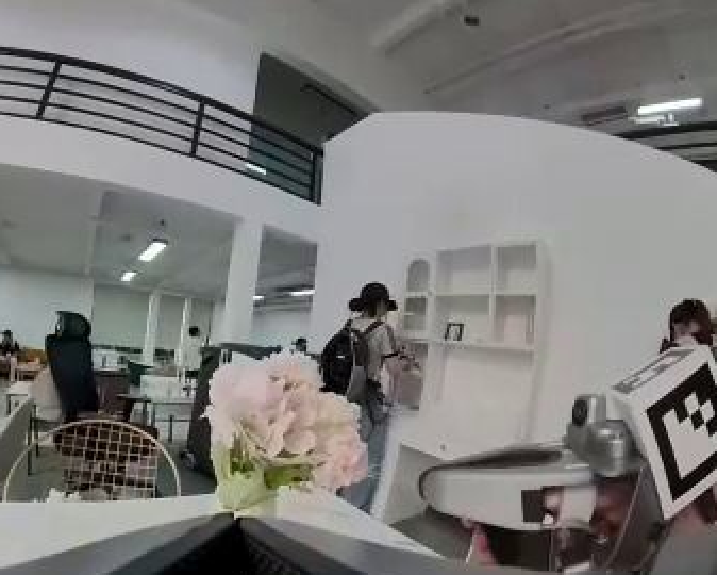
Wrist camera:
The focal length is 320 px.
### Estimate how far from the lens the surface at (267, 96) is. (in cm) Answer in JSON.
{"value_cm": 463.0}

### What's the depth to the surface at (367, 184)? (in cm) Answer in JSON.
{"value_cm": 358.1}

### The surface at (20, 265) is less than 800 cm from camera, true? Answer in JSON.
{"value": true}

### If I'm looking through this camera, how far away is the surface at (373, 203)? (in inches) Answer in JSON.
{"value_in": 135.8}

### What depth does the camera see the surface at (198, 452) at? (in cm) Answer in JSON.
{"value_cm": 199.6}

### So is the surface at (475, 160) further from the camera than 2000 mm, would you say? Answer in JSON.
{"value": true}

